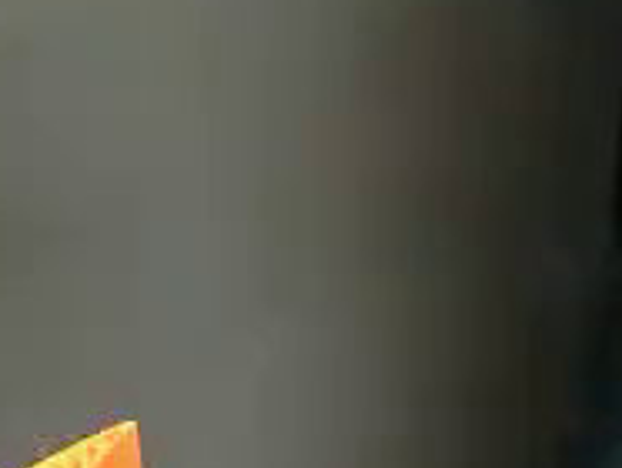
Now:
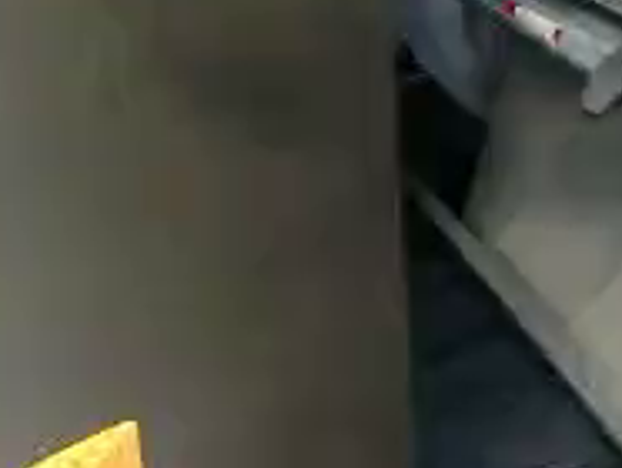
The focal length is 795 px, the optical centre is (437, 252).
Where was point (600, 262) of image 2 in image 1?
out of view
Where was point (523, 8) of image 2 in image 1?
out of view
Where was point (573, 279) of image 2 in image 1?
out of view
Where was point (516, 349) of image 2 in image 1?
out of view
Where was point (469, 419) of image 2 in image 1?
out of view
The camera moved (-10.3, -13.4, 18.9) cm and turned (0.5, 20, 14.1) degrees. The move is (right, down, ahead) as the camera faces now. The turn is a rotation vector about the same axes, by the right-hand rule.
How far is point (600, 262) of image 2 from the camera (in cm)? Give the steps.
In image 1: out of view, so can't triangulate
Depth by eye ≈ 130.3 cm
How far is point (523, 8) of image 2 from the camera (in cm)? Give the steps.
In image 1: out of view, so can't triangulate
Depth by eye ≈ 100.9 cm
